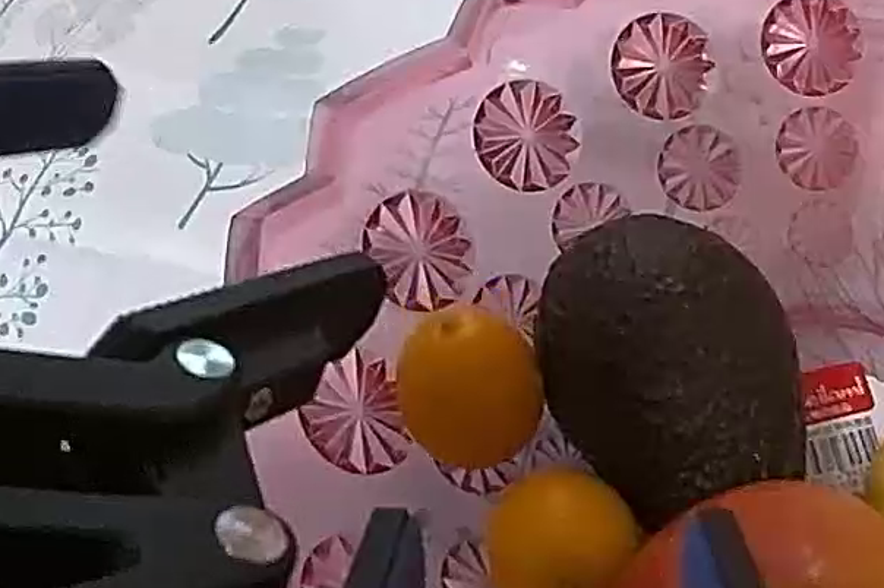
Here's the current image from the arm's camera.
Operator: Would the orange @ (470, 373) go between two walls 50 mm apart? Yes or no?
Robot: Yes
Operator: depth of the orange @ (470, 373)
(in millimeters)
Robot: Around 178 mm
